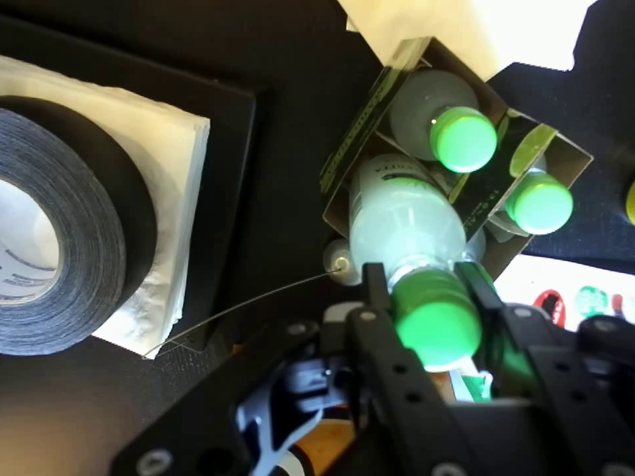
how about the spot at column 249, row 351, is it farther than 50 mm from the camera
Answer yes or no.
Yes.
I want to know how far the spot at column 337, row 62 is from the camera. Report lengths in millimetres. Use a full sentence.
The estimated depth of the spot at column 337, row 62 from the camera is 356 mm.
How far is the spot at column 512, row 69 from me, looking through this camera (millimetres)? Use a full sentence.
The range from the camera to the spot at column 512, row 69 is 345 mm.
